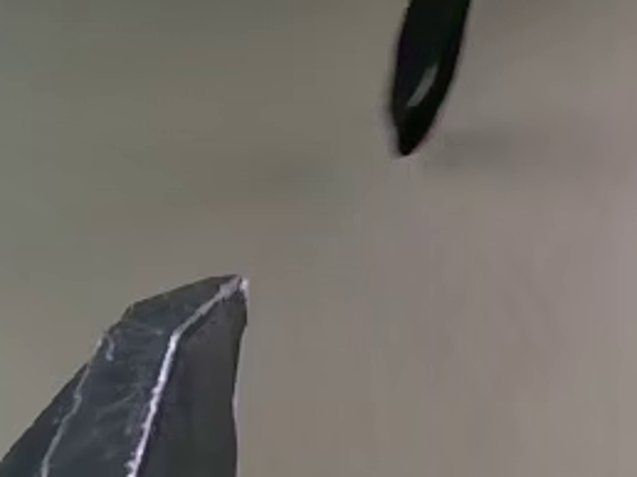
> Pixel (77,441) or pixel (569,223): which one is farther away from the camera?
Pixel (569,223)
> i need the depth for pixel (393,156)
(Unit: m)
~0.182 m
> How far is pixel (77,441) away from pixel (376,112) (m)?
~0.129 m
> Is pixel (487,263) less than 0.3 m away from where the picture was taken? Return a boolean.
True
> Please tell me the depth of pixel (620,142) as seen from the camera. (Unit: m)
~0.177 m
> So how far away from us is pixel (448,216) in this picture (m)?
~0.174 m
